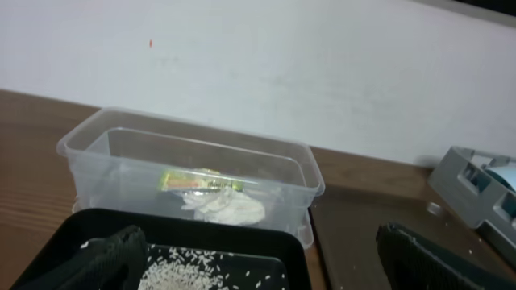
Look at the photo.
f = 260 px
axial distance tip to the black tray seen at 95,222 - 0.16 meters
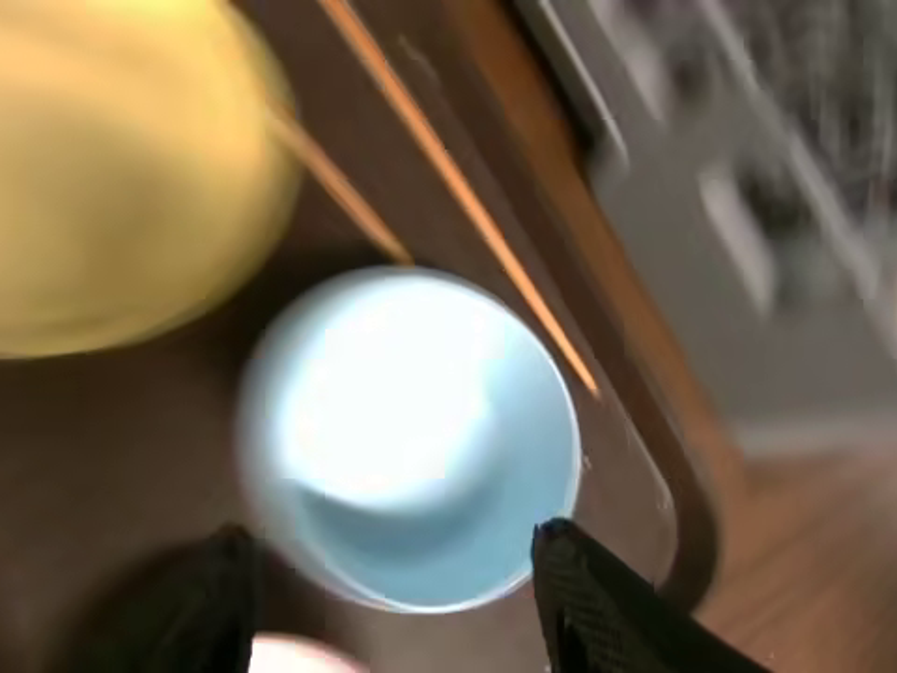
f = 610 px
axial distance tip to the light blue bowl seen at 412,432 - 0.15 meters
